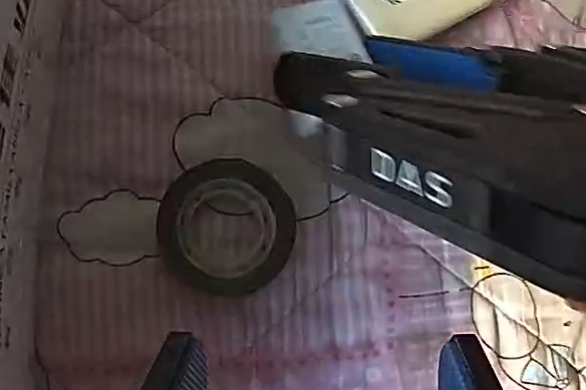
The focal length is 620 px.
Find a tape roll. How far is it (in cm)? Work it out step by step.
Pixel: (223, 226)
Opposite edges: (163, 195), (288, 257)
Size in pixels = √((288 − 163)² + (257 − 195)²) = 140 px
Actual size ≈ 4.9 cm
Distance from the camera = focal length × actual size / size in pixels = 620 × 4.9 / 140 = 21.7 cm
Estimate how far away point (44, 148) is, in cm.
19.6
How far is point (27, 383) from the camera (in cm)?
17.5
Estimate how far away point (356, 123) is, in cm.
12.6
